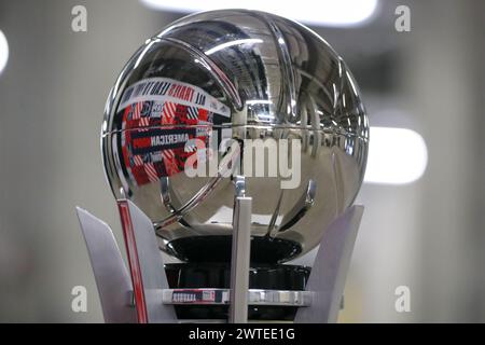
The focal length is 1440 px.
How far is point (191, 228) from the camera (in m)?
1.339
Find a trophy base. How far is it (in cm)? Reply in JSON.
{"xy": [220, 284], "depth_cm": 133.2}
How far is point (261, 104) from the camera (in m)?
1.306
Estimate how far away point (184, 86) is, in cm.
132.3
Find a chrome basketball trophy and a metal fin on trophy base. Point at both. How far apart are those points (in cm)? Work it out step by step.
Chrome basketball trophy: pixel (216, 178), depth ≈ 130.0 cm
Metal fin on trophy base: pixel (240, 253), depth ≈ 125.8 cm
Gap in the image plane ≈ 7.0 cm
Depth gap = 130.0 - 125.8 = 4.2 cm
Distance = √(gap in the image plane² + depth gap²) = √(7.0² + 4.2²) = 8.2 cm
